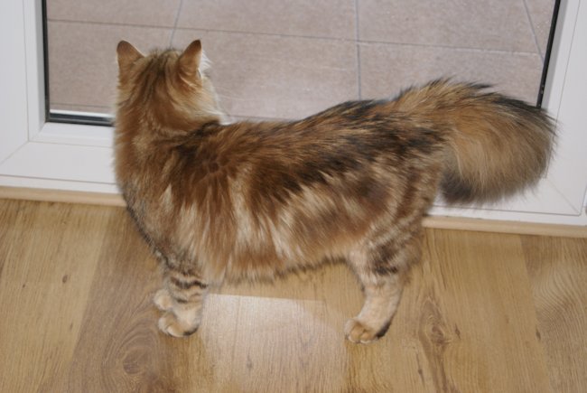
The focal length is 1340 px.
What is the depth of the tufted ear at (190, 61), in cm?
157.4
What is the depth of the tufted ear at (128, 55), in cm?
159.7
